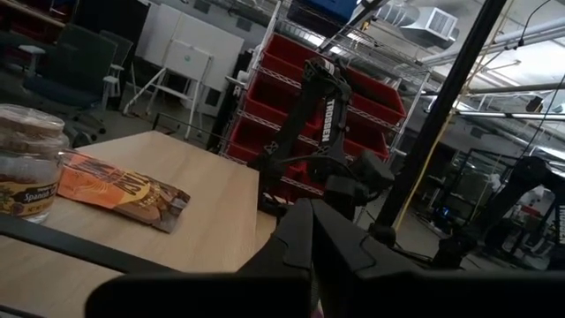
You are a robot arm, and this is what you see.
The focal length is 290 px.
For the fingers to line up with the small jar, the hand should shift 14.7 cm to the left.
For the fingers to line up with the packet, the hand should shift 14.8 cm to the left.
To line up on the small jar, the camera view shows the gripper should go up.
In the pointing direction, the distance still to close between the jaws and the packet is 11.5 cm.
